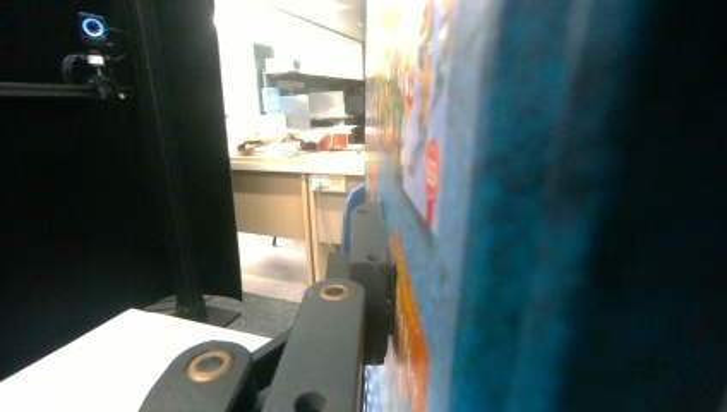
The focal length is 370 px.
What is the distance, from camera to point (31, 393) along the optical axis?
1.516 feet

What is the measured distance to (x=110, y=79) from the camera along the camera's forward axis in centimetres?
127.2

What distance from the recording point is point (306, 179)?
67.81 inches

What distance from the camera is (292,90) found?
479.3 cm

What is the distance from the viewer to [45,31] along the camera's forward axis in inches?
44.55

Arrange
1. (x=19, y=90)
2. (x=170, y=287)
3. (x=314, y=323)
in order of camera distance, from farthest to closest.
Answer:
(x=170, y=287) > (x=19, y=90) > (x=314, y=323)

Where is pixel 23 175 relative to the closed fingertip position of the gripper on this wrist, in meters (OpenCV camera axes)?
(-0.990, -0.093, 0.956)

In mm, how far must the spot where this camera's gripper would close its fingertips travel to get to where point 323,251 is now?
1753

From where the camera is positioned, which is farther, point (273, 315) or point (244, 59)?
point (244, 59)

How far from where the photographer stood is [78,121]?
1222 millimetres

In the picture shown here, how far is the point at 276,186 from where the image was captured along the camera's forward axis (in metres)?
1.789

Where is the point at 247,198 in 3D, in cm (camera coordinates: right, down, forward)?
(-57.5, -3.8, 186.3)

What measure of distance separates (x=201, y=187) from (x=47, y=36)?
659mm

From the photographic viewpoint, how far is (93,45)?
121.9 centimetres

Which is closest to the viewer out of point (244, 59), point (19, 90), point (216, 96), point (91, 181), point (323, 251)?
point (19, 90)

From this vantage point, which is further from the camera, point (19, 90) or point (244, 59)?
point (244, 59)

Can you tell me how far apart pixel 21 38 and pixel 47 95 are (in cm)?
16.2

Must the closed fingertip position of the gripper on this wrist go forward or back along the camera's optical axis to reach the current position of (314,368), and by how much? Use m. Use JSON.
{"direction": "back", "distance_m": 0.053}

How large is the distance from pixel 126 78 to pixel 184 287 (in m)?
0.845

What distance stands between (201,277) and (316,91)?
3622mm

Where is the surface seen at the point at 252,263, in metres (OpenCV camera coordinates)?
(-0.674, 0.353, 2.285)

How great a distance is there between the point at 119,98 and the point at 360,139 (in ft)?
3.756

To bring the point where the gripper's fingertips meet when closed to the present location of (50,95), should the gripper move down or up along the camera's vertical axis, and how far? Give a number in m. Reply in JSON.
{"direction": "up", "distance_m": 0.340}

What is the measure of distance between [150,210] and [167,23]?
711 millimetres

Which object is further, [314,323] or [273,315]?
[273,315]

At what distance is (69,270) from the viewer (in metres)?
1.185

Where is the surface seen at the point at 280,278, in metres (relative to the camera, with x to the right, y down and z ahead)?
(-0.464, 0.410, 2.095)
